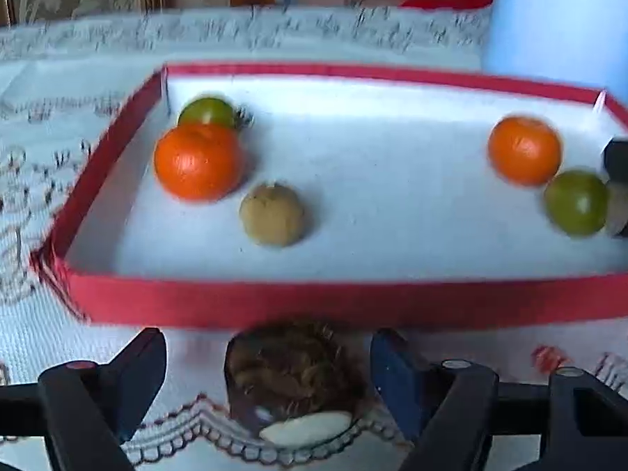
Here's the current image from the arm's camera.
Prompt: To find the green tomato located at (208, 111) in a copy of this photo flipped top-to-bottom, should you look on the right or left?
A. left
B. right
Response: A. left

Prompt: If rows were numbered upward starting from the bottom edge, which of the green tomato located at (208, 111) or the small tan fruit located at (272, 214) would be in a lower-numbered row?
A. the small tan fruit
B. the green tomato
Response: A. the small tan fruit

Prompt: Is the green tomato located at (208, 111) lost if only the right half of the frame is kept?
A. no
B. yes
Response: B. yes

